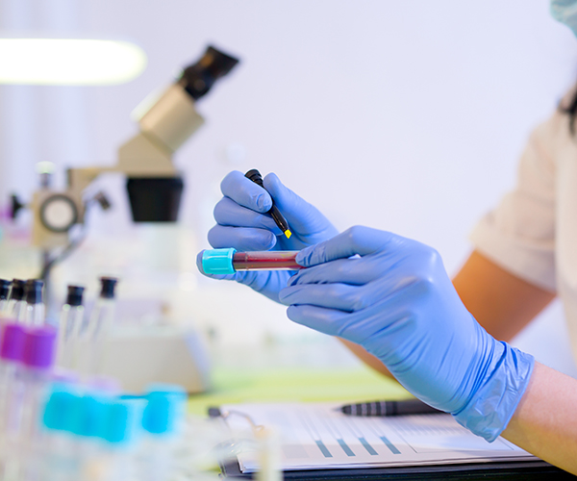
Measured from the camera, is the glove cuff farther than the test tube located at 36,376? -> Yes
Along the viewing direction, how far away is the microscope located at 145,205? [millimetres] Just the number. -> 738
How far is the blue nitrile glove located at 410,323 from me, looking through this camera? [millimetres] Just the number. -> 424
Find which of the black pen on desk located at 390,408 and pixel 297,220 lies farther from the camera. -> black pen on desk located at 390,408
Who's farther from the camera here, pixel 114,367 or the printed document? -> pixel 114,367
